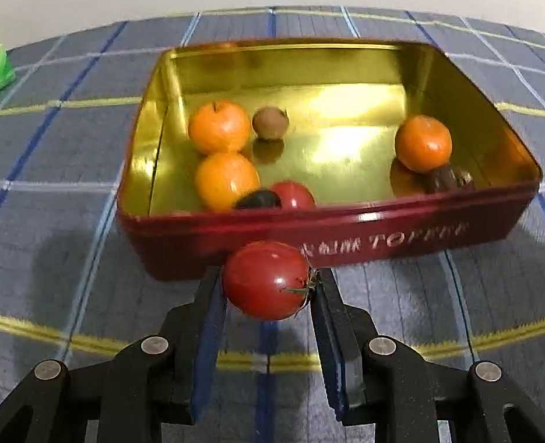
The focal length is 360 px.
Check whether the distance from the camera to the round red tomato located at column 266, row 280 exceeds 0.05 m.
yes
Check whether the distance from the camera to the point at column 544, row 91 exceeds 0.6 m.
no
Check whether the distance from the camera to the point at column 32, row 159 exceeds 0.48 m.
no
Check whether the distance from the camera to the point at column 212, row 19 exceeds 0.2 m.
yes
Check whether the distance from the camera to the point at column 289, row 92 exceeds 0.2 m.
yes
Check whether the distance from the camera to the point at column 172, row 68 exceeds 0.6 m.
no
